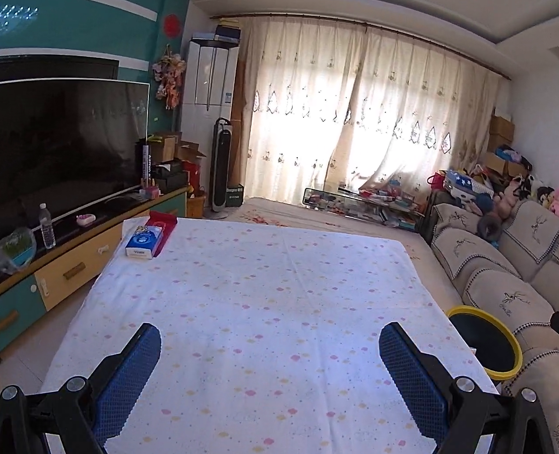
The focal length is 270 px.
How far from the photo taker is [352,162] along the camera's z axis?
2.87 metres

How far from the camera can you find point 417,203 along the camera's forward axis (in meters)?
2.66

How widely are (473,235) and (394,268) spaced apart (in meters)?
1.77

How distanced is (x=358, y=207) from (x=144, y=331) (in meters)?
2.73

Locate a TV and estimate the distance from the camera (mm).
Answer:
(49, 152), 1068 mm

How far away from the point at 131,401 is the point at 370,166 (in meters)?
3.05

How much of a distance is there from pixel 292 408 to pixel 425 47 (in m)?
3.31

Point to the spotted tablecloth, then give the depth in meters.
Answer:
(269, 315), 0.363 meters

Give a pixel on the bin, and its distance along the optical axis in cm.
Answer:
(488, 337), 47.9 cm

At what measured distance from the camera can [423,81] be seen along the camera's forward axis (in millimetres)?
2323

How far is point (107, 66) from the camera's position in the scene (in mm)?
1358

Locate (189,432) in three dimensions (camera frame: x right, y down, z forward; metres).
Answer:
(-0.082, 0.187, 0.185)

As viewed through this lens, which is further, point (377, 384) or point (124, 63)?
point (124, 63)

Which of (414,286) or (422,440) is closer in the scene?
(422,440)

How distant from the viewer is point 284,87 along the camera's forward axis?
269.0 cm

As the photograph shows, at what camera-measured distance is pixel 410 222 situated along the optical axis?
98.77 inches

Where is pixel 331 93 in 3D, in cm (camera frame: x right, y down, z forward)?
(57.0, -144.6, 263.5)

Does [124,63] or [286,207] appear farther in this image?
[286,207]

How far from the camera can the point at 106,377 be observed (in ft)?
0.20

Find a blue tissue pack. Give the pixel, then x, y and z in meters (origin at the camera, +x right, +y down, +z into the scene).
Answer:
(144, 241), at (-0.247, 0.023, 0.451)

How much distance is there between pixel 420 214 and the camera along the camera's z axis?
254.1 cm

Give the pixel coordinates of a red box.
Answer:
(162, 223)
